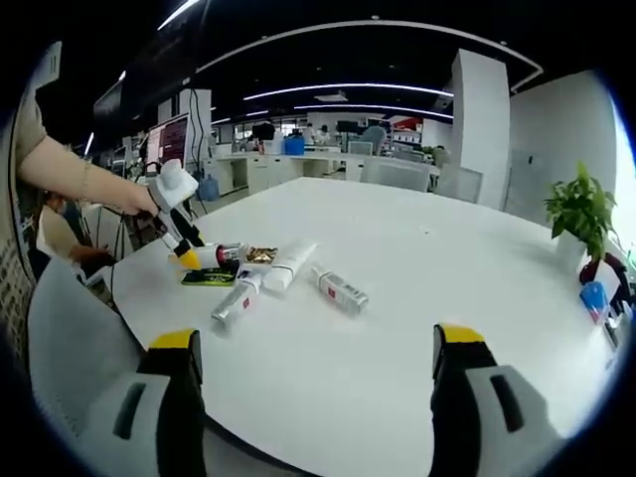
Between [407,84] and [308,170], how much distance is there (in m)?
3.153

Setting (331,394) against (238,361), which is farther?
(238,361)

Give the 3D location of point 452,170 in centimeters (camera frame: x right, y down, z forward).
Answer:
(120.4, -59.7, 149.0)

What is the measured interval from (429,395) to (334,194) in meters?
0.816

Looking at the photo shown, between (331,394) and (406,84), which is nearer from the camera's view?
(331,394)

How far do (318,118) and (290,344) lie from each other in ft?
19.754

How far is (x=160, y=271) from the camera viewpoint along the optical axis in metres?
0.362

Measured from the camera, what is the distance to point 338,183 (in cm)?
111.0

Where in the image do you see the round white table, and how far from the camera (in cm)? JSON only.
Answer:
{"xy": [417, 248], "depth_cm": 46.4}

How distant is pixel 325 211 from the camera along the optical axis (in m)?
0.694

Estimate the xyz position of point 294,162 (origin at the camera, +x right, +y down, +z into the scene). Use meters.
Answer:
(-0.297, -1.043, 2.746)

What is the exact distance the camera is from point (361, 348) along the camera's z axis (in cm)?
23.5

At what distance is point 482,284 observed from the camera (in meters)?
0.324

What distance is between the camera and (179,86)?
0.352 meters

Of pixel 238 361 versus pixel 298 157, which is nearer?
pixel 238 361

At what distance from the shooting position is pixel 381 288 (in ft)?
1.119

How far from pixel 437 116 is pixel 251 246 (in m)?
6.104

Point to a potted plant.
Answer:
[579, 209]

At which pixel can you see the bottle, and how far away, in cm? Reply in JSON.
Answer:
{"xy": [224, 254], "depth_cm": 37.2}

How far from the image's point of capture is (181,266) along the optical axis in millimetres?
384
